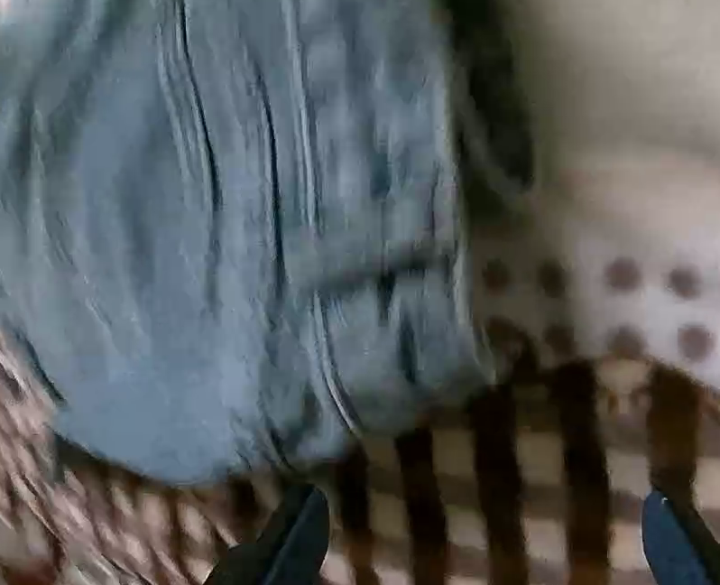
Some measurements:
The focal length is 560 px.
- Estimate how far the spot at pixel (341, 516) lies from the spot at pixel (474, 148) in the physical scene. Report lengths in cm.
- Approximately 16.4cm
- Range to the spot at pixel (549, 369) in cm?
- Approximately 17.4cm
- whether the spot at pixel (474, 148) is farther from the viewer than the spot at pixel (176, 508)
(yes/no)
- No
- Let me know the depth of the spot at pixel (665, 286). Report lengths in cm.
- Approximately 14.9cm
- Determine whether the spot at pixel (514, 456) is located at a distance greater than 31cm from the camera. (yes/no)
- No
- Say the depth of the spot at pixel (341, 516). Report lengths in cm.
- Approximately 23.2cm
